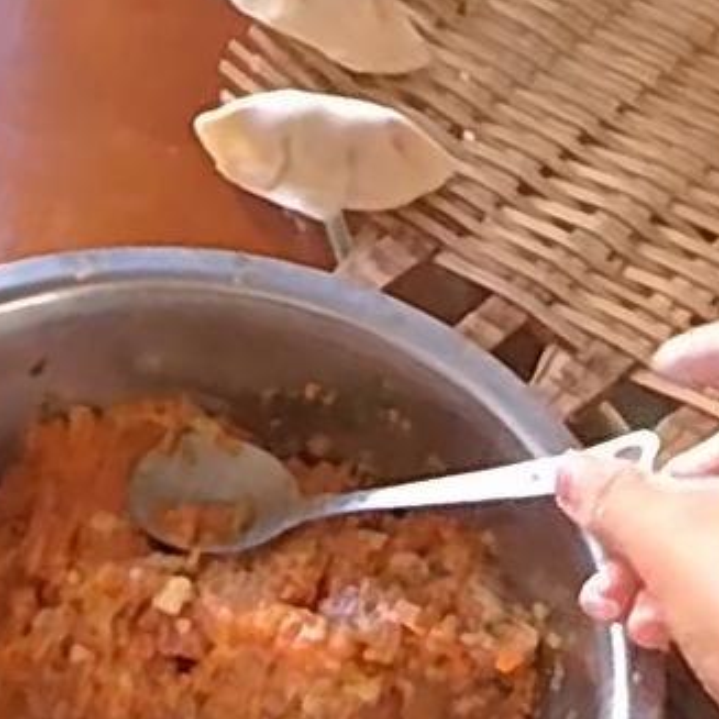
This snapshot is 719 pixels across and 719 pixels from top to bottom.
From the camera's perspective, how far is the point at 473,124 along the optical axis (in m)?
0.494

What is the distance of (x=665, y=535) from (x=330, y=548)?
132 millimetres

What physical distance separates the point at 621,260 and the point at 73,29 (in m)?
0.263

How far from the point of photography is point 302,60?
484mm

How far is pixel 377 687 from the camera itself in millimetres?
379

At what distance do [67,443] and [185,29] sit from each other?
24.8 centimetres

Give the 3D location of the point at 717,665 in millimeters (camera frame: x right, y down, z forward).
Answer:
(67, 57, 268)

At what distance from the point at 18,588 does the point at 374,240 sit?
5.76 inches

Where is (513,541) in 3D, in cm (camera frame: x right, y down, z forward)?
(4.2, 5.0, 39.7)

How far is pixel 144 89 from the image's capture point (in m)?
0.580

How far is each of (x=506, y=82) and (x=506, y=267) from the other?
0.090 m

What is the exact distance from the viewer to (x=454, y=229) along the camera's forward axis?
1.481 ft

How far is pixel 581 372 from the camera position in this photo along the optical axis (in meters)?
0.416

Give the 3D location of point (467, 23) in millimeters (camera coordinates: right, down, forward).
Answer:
(38, -117, 519)

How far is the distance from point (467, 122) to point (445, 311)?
9.3 centimetres

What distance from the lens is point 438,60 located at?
502 mm

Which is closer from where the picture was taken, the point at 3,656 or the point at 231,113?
the point at 3,656

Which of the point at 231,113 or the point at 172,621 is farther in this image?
the point at 231,113

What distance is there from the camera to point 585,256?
1.489ft

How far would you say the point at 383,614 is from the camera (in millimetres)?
387

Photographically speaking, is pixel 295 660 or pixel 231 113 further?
pixel 231 113
